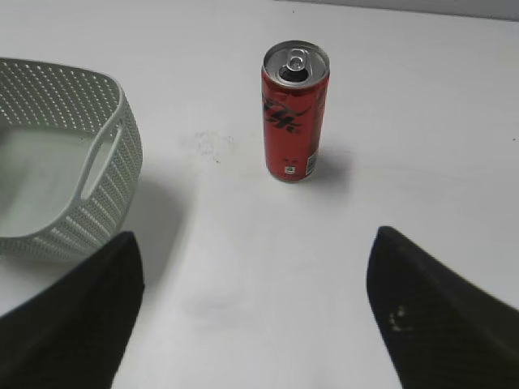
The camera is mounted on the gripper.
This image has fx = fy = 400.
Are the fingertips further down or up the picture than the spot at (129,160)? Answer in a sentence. In the picture, the fingertips appear further down.
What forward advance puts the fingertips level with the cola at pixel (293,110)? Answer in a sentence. Ignoring sideways offset, the cola at pixel (293,110) is ahead of the fingertips along the gripper's axis by 7.9 inches.
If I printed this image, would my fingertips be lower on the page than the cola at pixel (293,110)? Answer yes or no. Yes.
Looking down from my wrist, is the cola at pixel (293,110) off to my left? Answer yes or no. no
